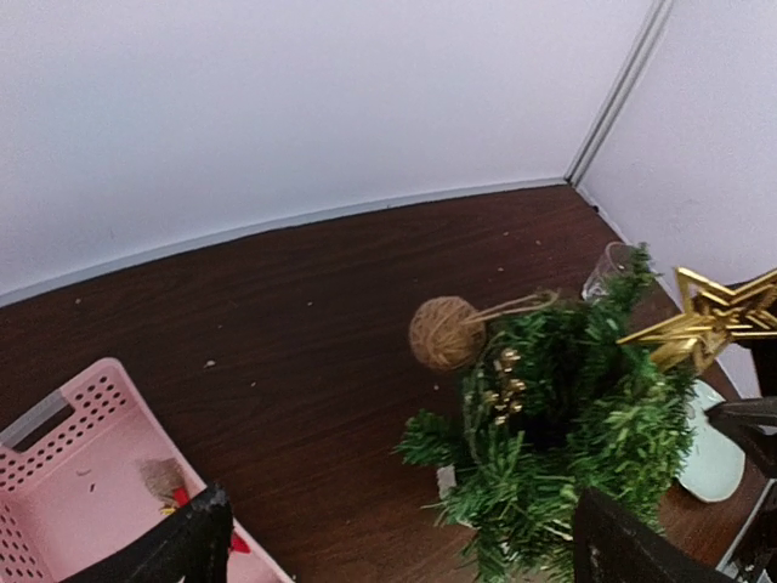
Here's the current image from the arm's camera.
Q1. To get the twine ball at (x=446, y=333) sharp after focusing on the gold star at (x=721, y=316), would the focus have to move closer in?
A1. no

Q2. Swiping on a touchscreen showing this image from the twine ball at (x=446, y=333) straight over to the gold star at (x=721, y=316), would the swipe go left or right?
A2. right

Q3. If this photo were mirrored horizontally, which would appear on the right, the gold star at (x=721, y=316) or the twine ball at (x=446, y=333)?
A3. the twine ball

